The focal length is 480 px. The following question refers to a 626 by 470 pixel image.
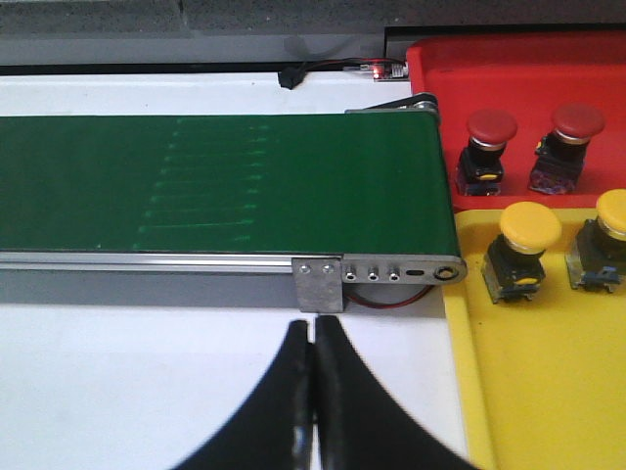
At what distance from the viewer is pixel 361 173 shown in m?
0.360

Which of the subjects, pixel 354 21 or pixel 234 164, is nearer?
pixel 234 164

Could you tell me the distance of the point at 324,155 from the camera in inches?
14.83

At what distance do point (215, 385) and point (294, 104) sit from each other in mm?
324

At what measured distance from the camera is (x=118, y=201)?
0.361m

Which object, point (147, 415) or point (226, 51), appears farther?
point (226, 51)

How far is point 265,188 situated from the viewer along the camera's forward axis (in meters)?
0.359

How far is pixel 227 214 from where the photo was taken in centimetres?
34.5

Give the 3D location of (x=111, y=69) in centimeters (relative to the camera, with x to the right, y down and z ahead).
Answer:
(-25.5, -19.4, 60.3)

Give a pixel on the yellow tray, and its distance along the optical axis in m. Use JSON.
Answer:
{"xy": [528, 392], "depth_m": 0.313}

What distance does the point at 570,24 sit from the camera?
50.8cm

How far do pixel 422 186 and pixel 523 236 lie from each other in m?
0.079

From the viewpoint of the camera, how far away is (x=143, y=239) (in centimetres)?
33.6

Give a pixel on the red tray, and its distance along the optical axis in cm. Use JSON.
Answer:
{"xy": [509, 69], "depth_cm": 54.0}

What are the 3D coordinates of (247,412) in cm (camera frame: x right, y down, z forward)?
(-1.1, 2.9, 7.5)

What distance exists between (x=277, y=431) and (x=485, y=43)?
21.45 inches

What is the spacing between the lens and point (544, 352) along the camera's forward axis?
0.330m

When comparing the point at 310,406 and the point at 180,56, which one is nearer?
the point at 310,406
